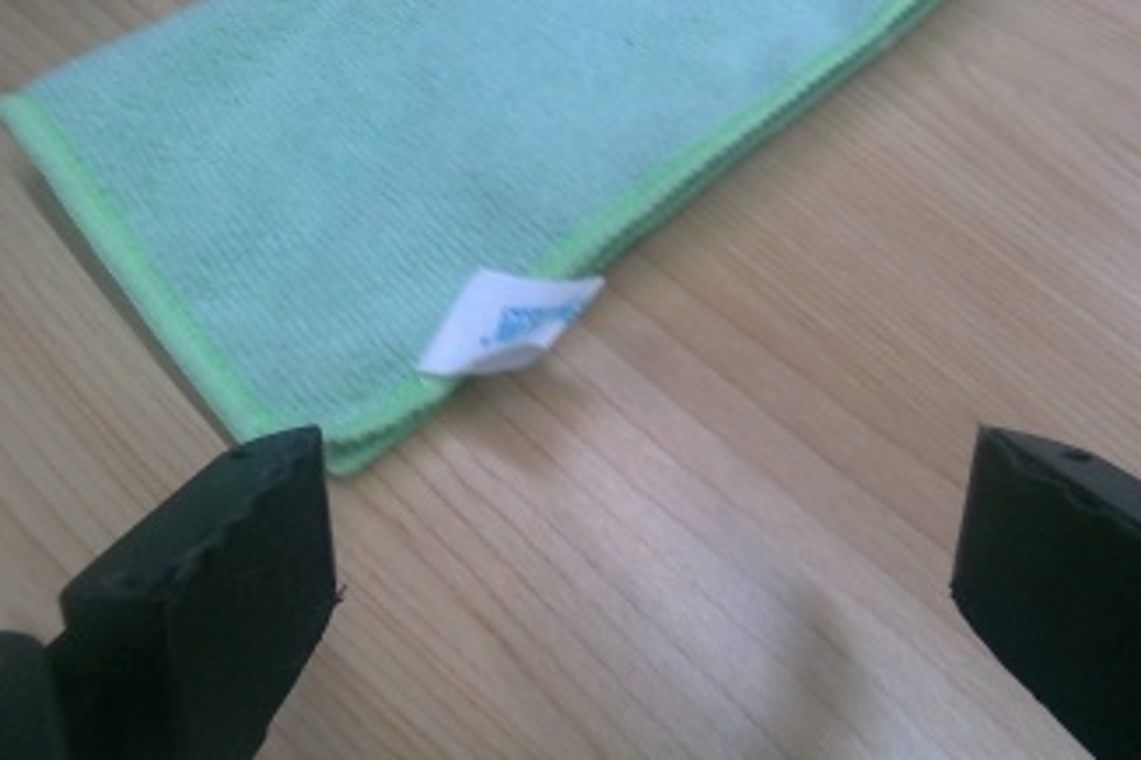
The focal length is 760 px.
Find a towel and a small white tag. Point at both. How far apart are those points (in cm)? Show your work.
Towel: at (306, 155), depth ≈ 16.6 cm
Small white tag: at (512, 313), depth ≈ 13.9 cm
Offset across the image ≈ 6.1 cm
Depth offset = 16.6 - 13.9 = 2.7 cm
Straight-line distance = √(offset across the image² + depth offset²) = √(6.1² + 2.7²) = 6.7 cm
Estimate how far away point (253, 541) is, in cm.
7.4
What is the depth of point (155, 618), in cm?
6.0
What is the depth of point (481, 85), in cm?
17.6
